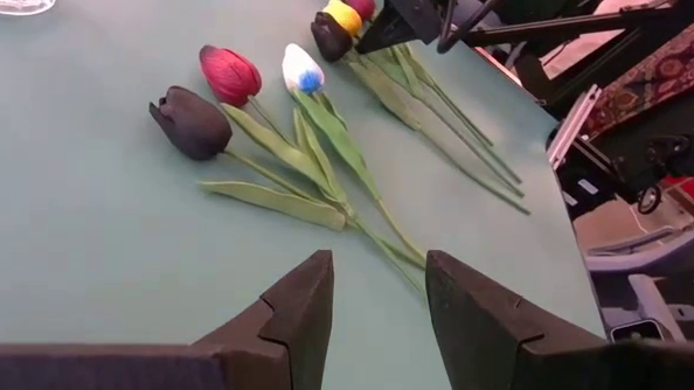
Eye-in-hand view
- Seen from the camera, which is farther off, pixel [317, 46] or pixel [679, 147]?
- Pixel [679, 147]
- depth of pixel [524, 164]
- Roughly 20.9 inches
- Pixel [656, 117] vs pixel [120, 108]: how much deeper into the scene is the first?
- Roughly 80.6 inches
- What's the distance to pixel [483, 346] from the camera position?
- Roughly 2.8 inches
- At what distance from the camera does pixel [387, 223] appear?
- Roughly 11.8 inches
